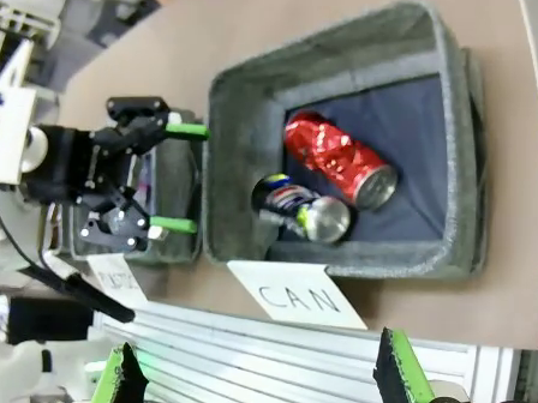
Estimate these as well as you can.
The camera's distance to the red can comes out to 43.1 cm.
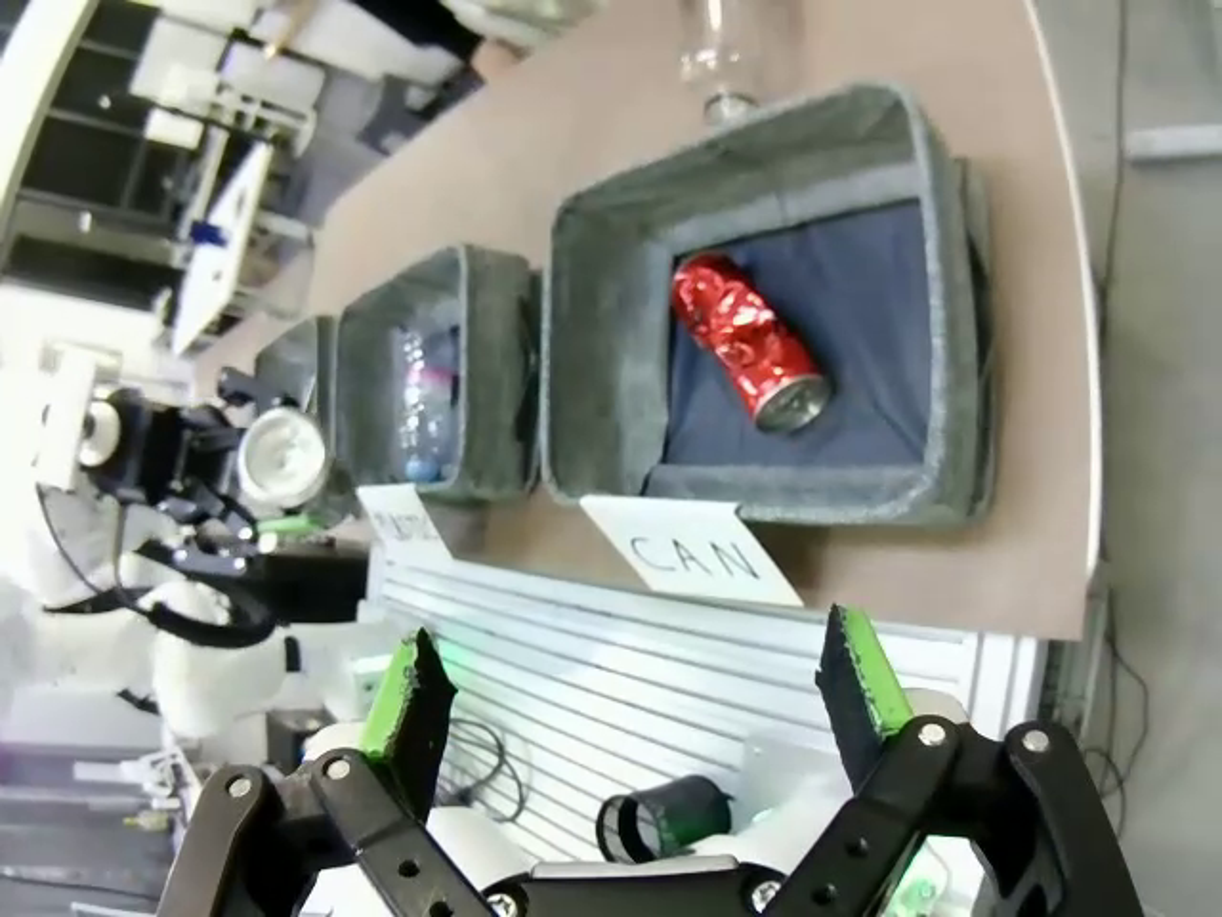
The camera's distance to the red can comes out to 40.0 cm.
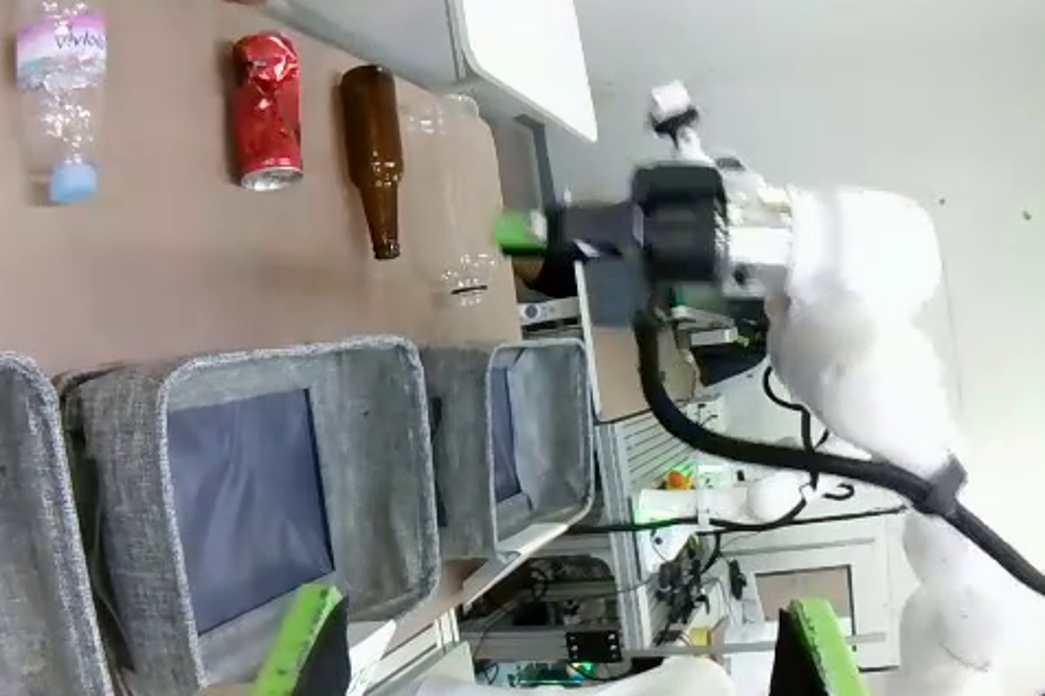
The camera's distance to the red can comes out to 58.3 cm.
